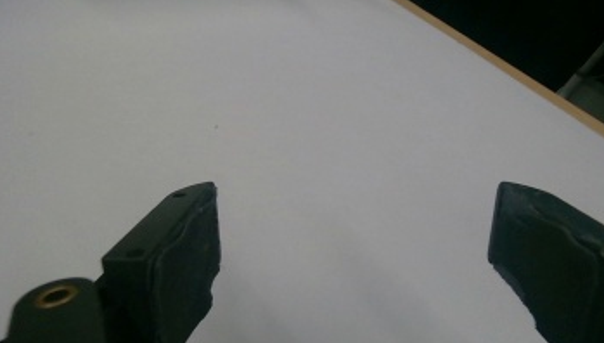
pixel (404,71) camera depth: 34cm.
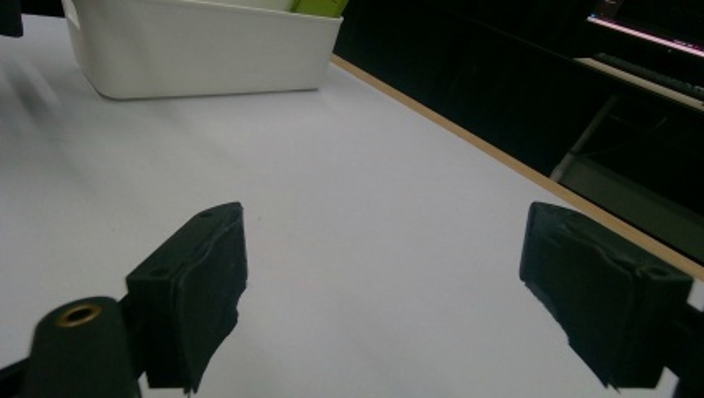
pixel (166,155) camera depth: 29cm.
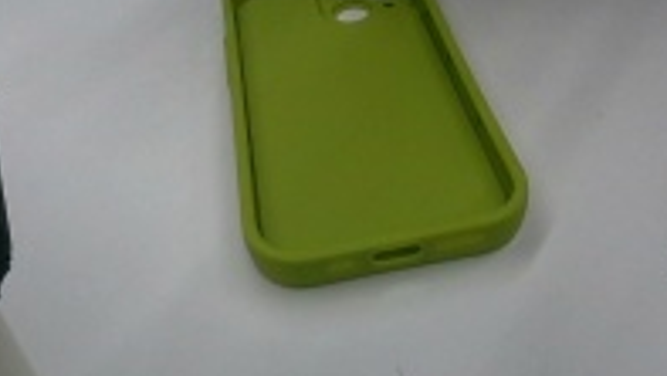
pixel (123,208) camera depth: 22cm.
